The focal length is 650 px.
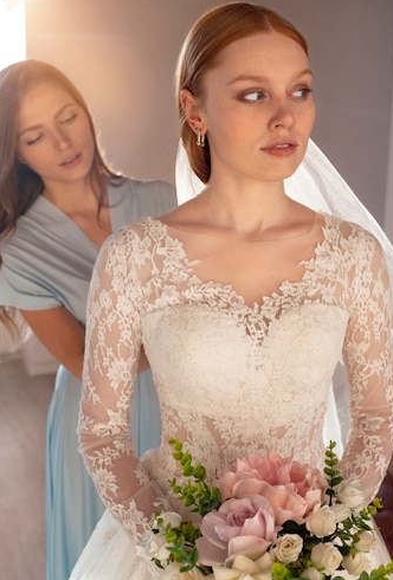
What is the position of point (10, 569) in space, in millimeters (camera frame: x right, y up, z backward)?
(-694, -1043, -2417)

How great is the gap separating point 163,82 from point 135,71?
197 millimetres

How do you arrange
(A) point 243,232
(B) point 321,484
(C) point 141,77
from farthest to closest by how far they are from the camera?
(C) point 141,77
(A) point 243,232
(B) point 321,484

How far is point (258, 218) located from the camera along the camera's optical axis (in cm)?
121

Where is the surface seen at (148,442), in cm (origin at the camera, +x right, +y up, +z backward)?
(-13, -40, -171)

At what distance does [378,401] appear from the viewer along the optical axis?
4.00 feet

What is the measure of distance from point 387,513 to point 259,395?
1.20m

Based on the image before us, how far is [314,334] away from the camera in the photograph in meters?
1.13

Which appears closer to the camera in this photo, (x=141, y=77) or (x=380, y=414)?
(x=380, y=414)

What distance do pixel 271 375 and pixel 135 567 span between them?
1.49 ft

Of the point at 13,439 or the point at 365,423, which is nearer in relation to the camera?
the point at 365,423

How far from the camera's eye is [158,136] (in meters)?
4.40

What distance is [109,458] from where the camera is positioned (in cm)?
115

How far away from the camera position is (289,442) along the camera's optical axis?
3.85 feet

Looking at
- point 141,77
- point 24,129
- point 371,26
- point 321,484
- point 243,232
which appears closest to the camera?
point 321,484

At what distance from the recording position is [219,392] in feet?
3.71

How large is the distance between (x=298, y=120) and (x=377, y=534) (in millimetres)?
810

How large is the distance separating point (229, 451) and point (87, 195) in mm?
800

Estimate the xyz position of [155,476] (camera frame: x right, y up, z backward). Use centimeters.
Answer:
(-8, -36, -125)

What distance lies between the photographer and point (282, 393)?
1143mm

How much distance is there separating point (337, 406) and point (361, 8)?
212 centimetres

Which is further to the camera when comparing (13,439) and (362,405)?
(13,439)

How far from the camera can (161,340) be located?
1.14 meters
